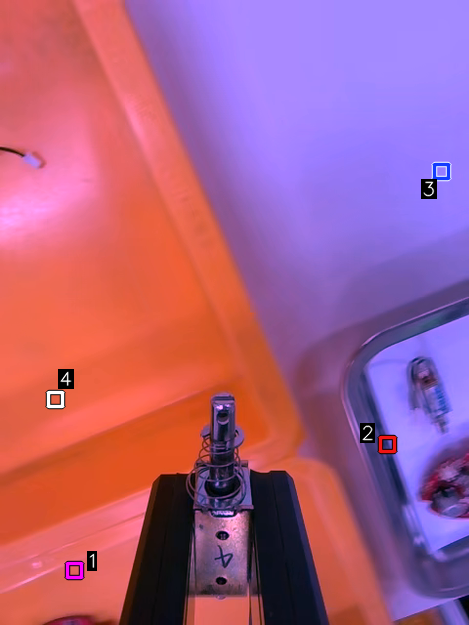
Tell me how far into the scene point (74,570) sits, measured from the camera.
Roughly 11.8 in.
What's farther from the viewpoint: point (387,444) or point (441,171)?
The farther one is point (387,444).
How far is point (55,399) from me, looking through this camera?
I'd say 10.0 in.
